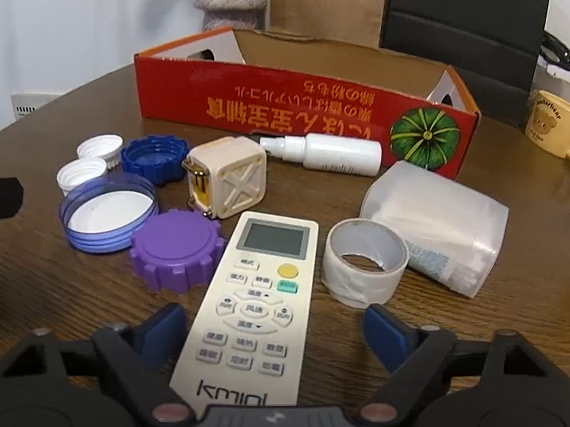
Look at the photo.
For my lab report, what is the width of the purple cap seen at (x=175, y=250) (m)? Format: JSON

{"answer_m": 0.050}

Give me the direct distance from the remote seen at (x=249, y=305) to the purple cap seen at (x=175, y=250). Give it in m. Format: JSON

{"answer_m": 0.053}

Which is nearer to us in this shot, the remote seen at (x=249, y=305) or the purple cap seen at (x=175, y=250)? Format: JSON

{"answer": "remote"}

